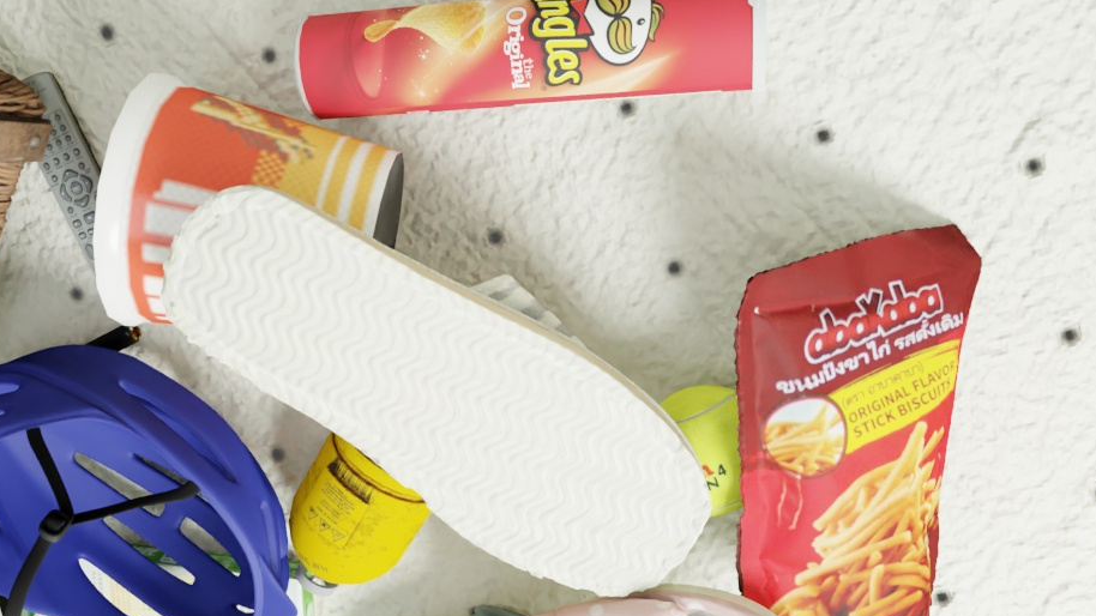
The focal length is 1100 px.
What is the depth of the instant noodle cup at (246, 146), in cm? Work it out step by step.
Edges: (95, 199), (401, 199)
Physical size across the view ≈ 15.1 cm
Apparent size = 401 - 95 = 306 px
Depth = focal length * physical size / apparent size = 1100 * 15.1 / 306 = 54.3 cm
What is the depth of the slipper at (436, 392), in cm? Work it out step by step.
Edges: (186, 219), (689, 555)
Physical size across the view ≈ 27.5 cm
Apparent size = sqrt((689 - 186)^2 + (555 - 219)^2) = 605 px
Depth = focal length * physical size / apparent size = 1100 * 27.5 / 605 = 50.0 cm
